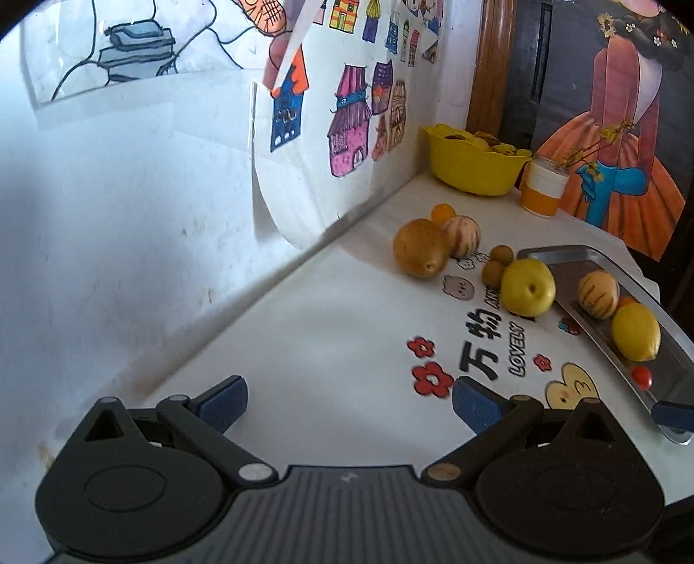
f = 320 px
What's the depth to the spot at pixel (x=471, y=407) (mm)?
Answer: ~111 millimeters
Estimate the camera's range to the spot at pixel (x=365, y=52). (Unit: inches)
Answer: ~9.3 inches
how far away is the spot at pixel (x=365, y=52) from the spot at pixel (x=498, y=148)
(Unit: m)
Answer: ~0.426 meters
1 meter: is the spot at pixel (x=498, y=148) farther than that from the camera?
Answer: No
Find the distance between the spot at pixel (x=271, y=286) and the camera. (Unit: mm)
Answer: ~260 millimeters
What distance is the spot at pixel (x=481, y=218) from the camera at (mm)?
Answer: ~448 millimeters
